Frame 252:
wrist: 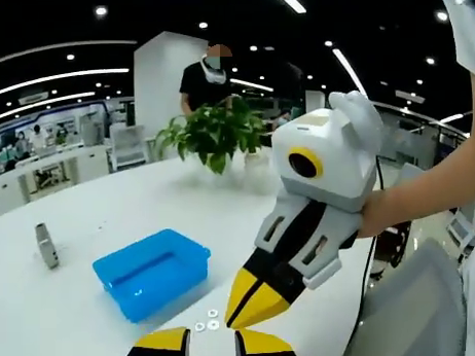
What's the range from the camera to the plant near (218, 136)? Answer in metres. 0.65 metres
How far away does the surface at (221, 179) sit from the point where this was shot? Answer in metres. 0.88 metres
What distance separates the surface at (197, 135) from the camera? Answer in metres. 0.71 metres
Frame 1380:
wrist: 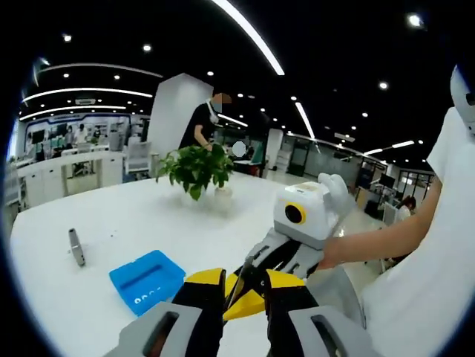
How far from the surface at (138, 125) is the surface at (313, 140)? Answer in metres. 6.55 metres
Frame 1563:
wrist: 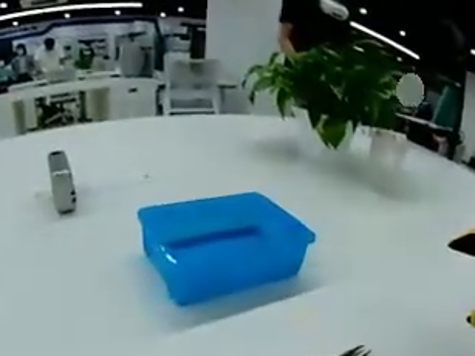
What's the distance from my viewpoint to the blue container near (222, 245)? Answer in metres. 0.39 metres
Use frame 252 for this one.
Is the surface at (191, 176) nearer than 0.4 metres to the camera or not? no
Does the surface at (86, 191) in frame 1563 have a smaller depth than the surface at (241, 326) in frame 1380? no
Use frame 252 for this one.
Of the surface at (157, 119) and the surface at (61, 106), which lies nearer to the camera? the surface at (157, 119)
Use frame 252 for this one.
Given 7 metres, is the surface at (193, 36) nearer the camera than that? yes
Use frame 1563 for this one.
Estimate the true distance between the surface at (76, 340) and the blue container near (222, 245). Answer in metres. 0.21 metres
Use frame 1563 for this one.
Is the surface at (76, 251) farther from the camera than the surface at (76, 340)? yes
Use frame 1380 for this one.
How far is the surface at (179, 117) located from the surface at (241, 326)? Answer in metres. 3.15 metres
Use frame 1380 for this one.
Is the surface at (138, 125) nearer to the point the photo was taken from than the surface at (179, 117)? no
